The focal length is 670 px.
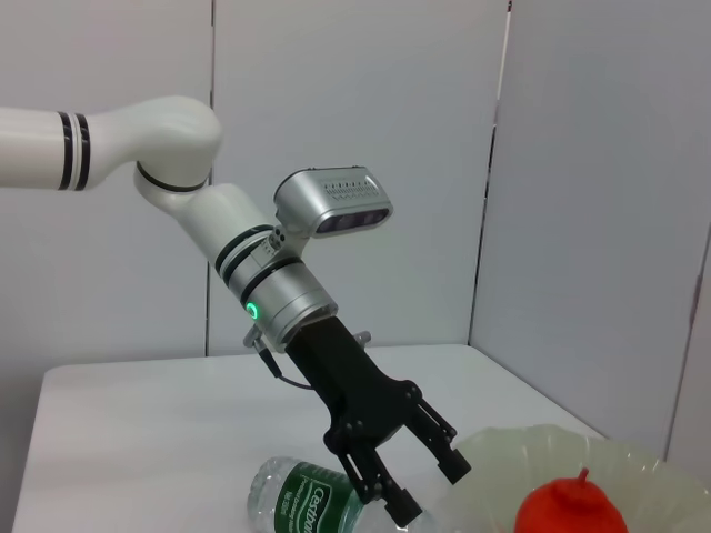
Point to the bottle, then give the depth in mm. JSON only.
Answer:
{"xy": [306, 498], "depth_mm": 512}

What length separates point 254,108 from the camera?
0.865 m

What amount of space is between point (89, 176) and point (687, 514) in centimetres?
53.9

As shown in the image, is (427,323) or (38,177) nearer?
(38,177)

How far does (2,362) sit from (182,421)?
0.281 m

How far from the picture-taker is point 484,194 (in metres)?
1.001

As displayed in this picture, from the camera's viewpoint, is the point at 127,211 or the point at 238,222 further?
the point at 127,211

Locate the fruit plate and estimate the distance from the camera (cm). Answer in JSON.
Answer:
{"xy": [500, 454], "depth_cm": 62.4}

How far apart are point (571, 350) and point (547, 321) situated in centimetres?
5.8

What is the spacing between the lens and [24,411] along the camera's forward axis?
864mm

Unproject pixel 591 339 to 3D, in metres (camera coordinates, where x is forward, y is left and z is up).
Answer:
(0.794, -0.268, -0.083)

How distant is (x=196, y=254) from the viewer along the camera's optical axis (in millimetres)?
890

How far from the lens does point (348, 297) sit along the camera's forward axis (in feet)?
3.207

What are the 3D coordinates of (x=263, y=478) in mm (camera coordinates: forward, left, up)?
(533, 78, -166)

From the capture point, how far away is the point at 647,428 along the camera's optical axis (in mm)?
713

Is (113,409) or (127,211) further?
(127,211)

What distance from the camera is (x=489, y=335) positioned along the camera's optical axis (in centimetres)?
100.7

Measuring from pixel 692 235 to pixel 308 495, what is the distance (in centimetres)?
43.6

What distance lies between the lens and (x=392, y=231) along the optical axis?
0.972m
